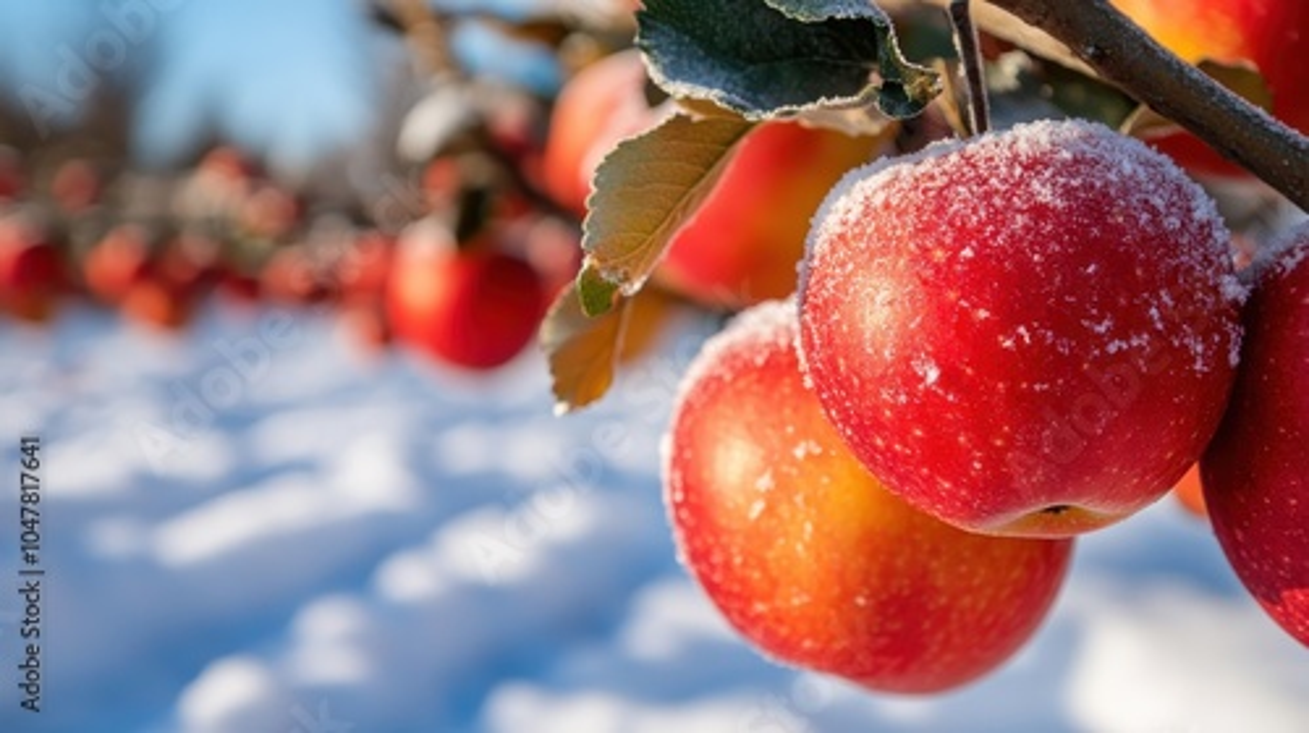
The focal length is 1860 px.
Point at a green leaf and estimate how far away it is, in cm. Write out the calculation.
Location: (647, 202)
Edges: (579, 302), (718, 116)
Span in the image = √((718 - 579)² + (302 - 116)²) = 232 px
Actual span ≈ 4.4 cm
Depth = focal length × actual span / span in the image = 1860 × 4.4 / 232 = 35.3 cm
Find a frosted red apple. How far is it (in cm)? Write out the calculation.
Location: (1022, 328)
Edges: (802, 307), (1237, 344)
Span in the image = √((1237 - 802)² + (344 - 307)²) = 437 px
Actual span ≈ 7.4 cm
Depth = focal length × actual span / span in the image = 1860 × 7.4 / 437 = 31.5 cm
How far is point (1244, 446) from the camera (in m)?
0.324
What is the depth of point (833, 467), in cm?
39.2
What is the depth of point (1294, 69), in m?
0.372
